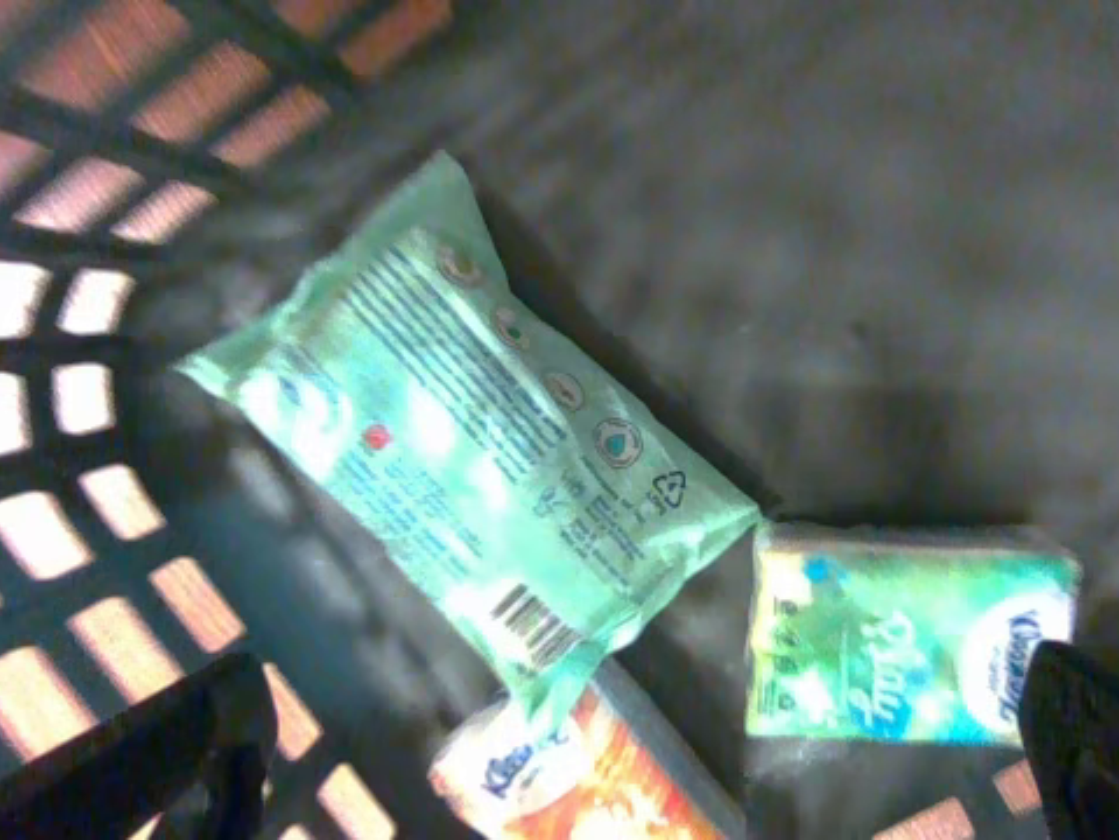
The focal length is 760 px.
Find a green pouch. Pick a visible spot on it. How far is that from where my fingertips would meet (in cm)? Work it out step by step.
Where the fingertips would meet: pixel (645, 690), depth ≈ 9.5 cm
Green pouch: pixel (544, 509), depth ≈ 18.6 cm
Ahead = object depth − fingertip depth = 18.6 − 9.5 = 9.1 cm
Right of the fingertips ≈ -2.6 cm
Down from the fingertips ≈ -1.2 cm
Straight-line distance = √(ahead² + right² + down²) = √(9.1² + (-2.6)² + (-1.2)²) = 9.5 cm
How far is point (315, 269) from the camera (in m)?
0.20
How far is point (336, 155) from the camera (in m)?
0.20
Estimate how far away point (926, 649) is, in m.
0.18
